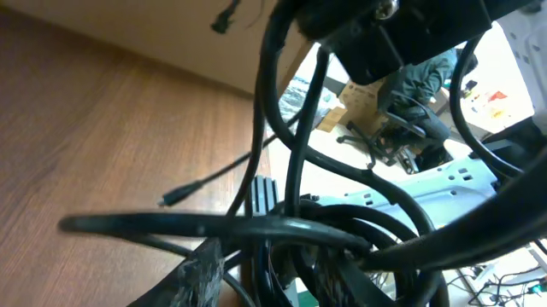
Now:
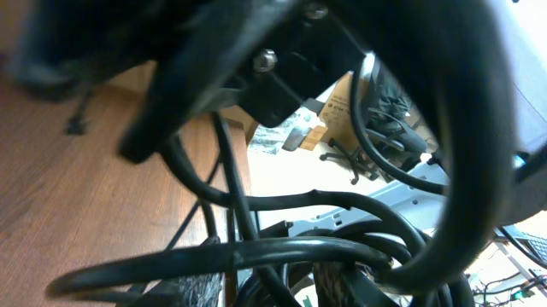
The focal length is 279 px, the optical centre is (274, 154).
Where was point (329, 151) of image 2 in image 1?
[347, 134]
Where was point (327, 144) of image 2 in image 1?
[345, 127]
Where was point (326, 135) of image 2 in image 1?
[345, 117]
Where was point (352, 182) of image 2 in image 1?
[368, 167]
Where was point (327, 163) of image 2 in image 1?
[344, 146]
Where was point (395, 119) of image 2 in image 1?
[418, 104]
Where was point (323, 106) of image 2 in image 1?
[344, 87]
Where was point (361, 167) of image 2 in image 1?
[379, 152]
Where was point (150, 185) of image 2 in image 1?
[170, 153]
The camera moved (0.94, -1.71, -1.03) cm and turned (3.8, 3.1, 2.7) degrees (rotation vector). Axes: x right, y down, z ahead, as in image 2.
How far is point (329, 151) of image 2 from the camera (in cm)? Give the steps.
Match in image 1: (347, 134)
Lens distortion: small
Without the rotation = (347, 134) rotated by (-3.8, -3.1, -2.7) degrees = (330, 150)
Disparity in x = 330 - 329 = 1 px, too small to triangulate
Depth ≈ 299.1 cm
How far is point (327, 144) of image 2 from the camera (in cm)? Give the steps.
Match in image 1: (345, 127)
Lens distortion: small
Without the rotation = (345, 127) rotated by (-3.8, -3.1, -2.7) degrees = (328, 143)
Disparity in x = 328 - 327 = 1 px, too small to triangulate
Depth ≈ 309.7 cm
